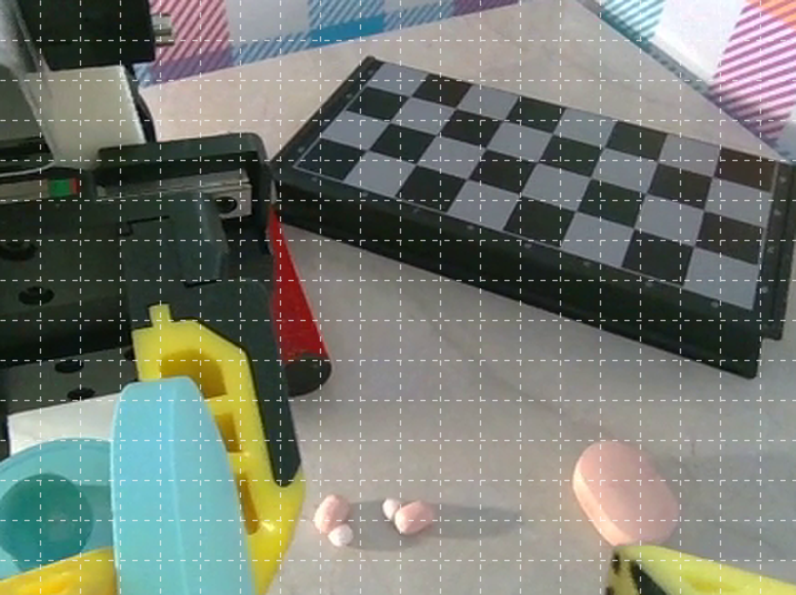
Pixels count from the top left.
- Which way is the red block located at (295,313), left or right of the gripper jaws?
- Left.
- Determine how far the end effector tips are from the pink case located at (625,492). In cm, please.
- Approximately 31.4 cm.
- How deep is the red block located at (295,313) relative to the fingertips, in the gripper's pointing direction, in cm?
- Approximately 32.7 cm.
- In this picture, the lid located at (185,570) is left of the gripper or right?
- Left.
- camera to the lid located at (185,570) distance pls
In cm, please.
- Approximately 8.2 cm.
